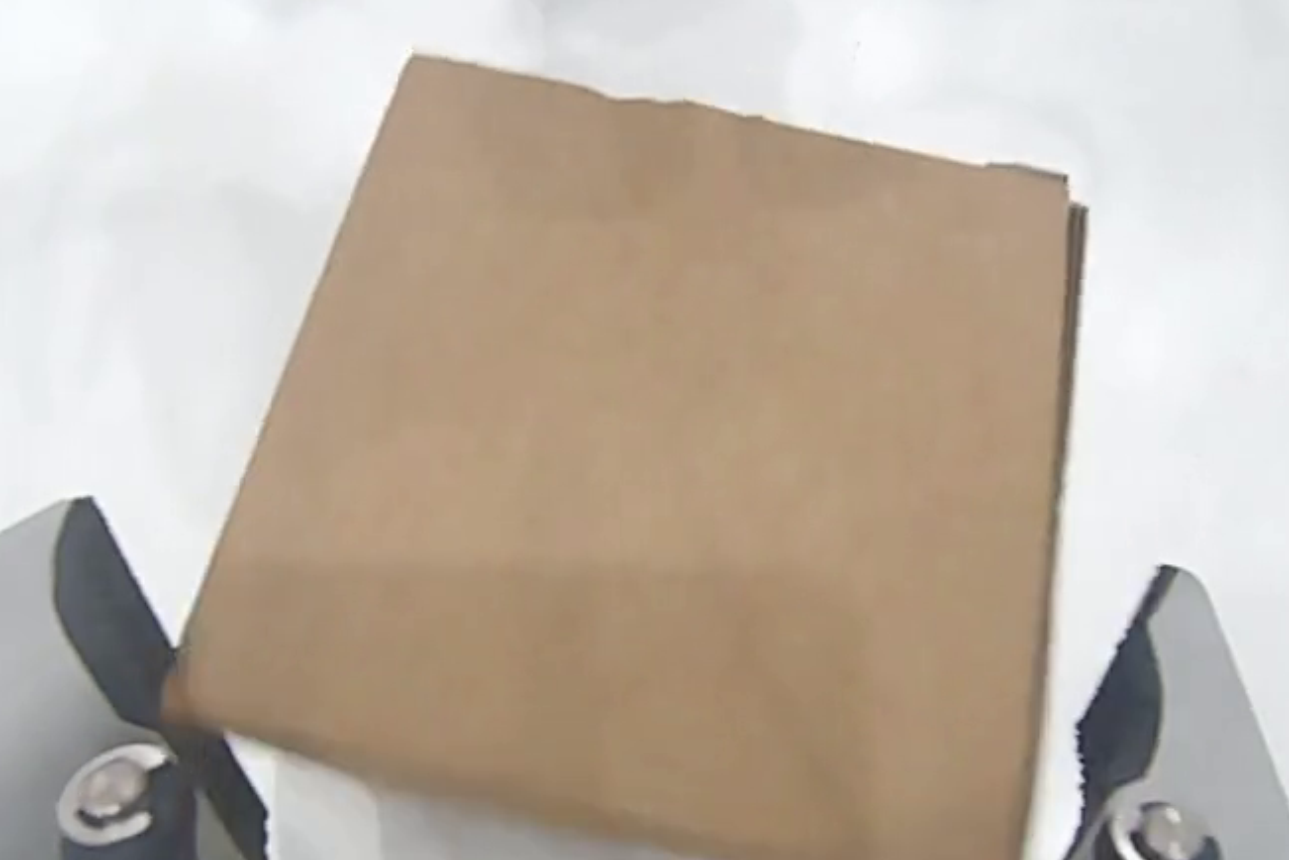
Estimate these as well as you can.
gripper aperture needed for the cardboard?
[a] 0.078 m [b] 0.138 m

a

